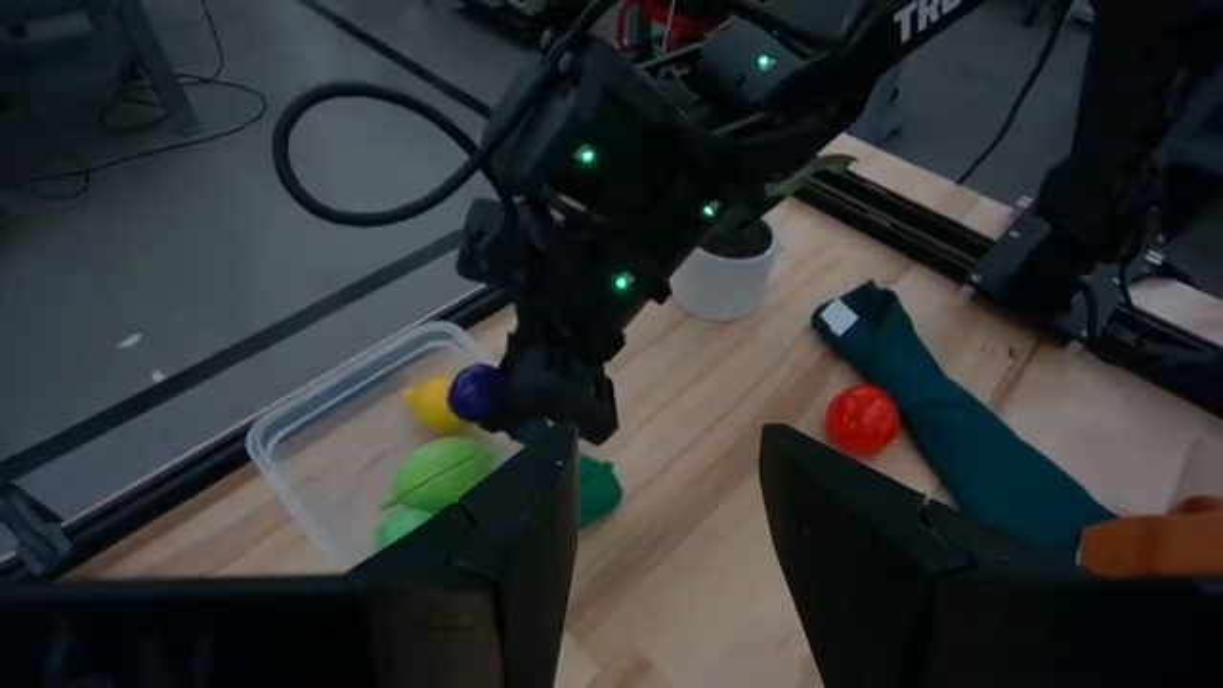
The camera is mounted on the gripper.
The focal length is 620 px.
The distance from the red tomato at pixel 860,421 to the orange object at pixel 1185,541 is 21.6 cm.
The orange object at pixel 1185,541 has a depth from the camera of 41.0 cm.
